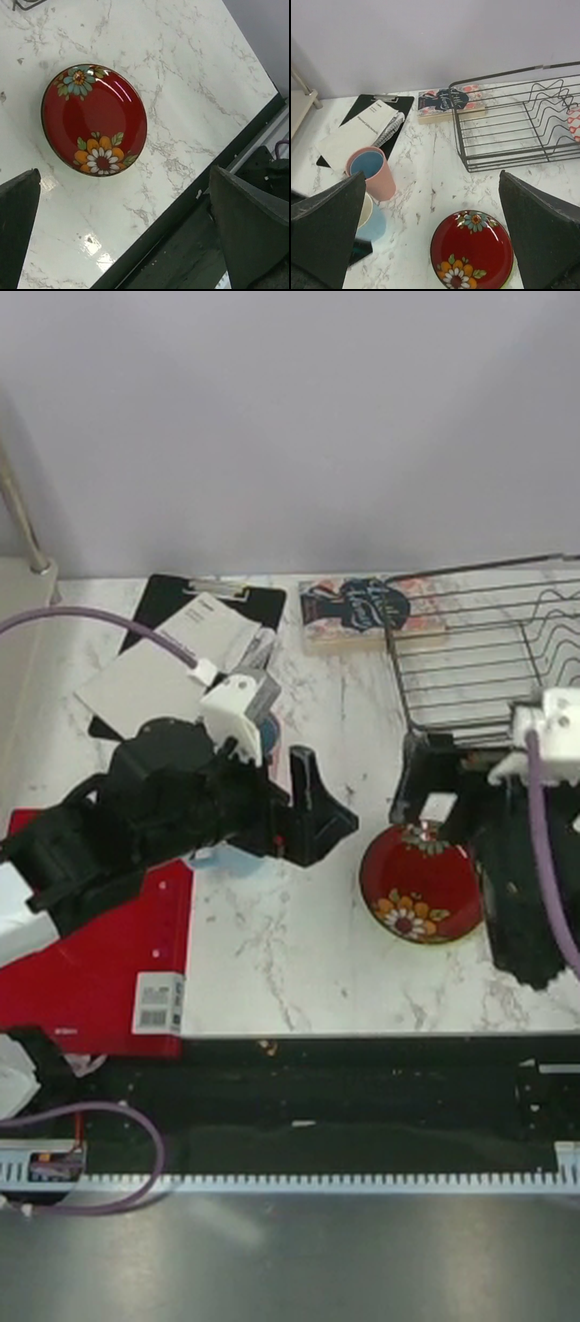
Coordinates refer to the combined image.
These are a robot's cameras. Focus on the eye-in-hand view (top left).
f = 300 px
distance from fingertips to the dark red floral plate located at [94, 118]: 11 inches
